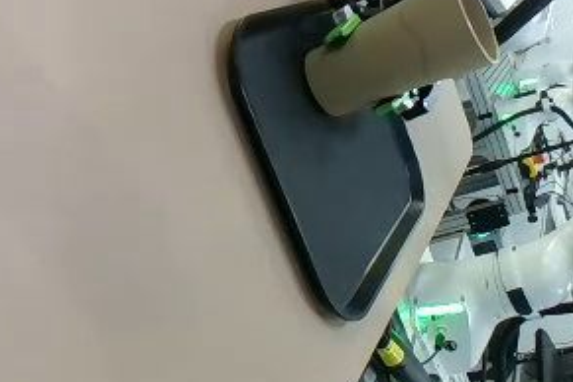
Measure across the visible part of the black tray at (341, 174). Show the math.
Actual size ≈ 27.8 cm
Edges: (277, 11), (386, 277)
Apparent size = √((386 - 277)² + (277 - 11)²) = 287 px
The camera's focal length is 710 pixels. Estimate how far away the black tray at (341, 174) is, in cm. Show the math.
Depth = focal length · actual size / apparent size = 710 · 27.8 / 287 = 68.8 cm
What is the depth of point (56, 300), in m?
0.31
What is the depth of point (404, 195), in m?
0.88
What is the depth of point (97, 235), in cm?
35.2
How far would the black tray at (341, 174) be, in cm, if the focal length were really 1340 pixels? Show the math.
Depth = focal length · actual size / apparent size = 1340 · 27.8 / 287 = 129.8 cm
